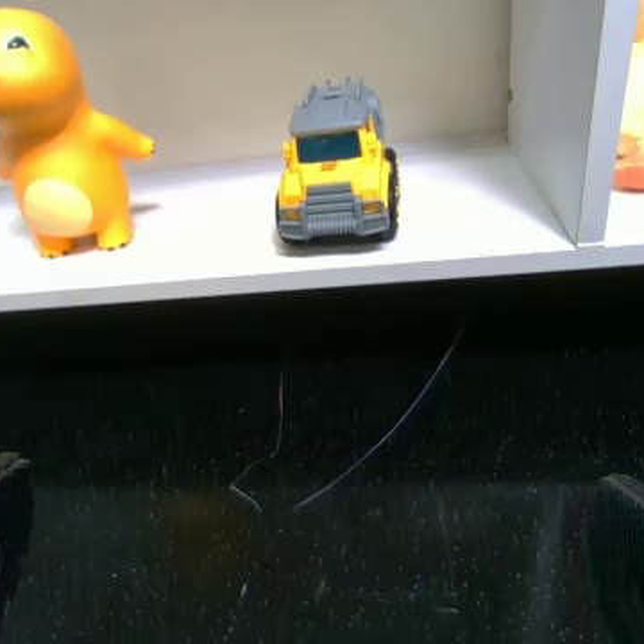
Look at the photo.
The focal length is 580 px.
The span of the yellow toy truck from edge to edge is 5.8 centimetres.
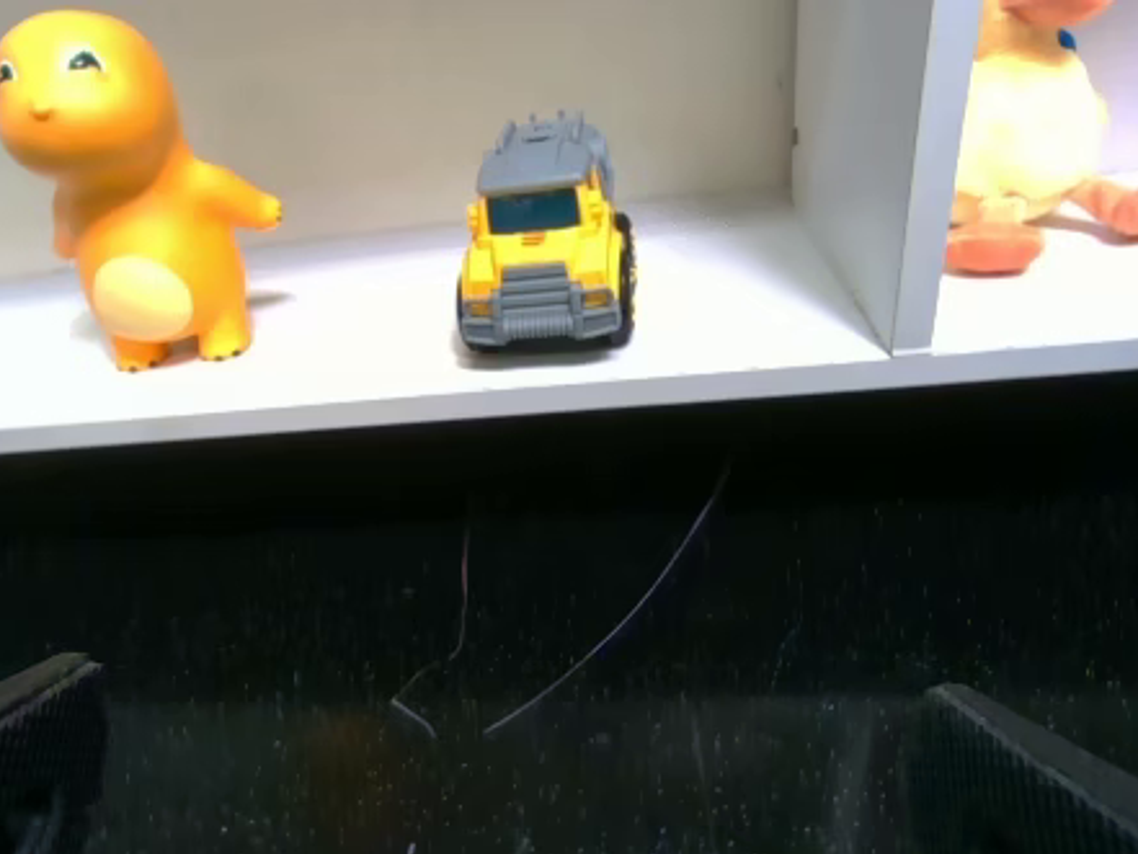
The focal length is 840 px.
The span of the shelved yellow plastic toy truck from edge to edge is 5.7 centimetres.
